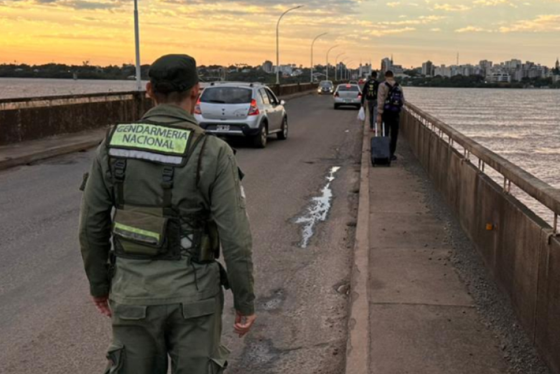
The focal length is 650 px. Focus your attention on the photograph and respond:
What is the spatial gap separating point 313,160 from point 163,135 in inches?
495

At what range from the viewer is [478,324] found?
15.3 feet

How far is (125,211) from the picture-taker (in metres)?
2.45

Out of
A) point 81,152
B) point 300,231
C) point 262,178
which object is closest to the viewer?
point 300,231

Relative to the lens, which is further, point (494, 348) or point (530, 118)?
point (530, 118)

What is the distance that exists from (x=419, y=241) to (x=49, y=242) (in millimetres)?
4079

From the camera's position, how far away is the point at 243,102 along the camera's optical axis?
16641 millimetres

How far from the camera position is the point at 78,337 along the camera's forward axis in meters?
4.66

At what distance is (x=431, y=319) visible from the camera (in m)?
4.77

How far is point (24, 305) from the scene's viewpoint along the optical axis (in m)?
5.26

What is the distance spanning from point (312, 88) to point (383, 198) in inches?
2618

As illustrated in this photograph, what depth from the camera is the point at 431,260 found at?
633 centimetres

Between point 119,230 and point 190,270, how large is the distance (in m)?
0.31

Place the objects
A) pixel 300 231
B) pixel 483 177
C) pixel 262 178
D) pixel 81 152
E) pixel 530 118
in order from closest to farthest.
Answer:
1. pixel 483 177
2. pixel 300 231
3. pixel 262 178
4. pixel 81 152
5. pixel 530 118

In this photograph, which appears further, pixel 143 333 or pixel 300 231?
pixel 300 231

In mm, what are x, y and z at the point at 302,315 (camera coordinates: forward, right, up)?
(5215, 179, -1036)

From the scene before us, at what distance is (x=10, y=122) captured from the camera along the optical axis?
15.3m

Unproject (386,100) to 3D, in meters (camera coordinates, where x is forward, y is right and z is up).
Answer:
(13.16, 2.16, 1.76)

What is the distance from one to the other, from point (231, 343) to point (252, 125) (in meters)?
12.1

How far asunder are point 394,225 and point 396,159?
20.9ft

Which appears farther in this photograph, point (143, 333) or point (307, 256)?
point (307, 256)

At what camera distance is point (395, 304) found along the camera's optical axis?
507 cm

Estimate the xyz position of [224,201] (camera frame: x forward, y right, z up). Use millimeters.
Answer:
(2422, -206, -52)
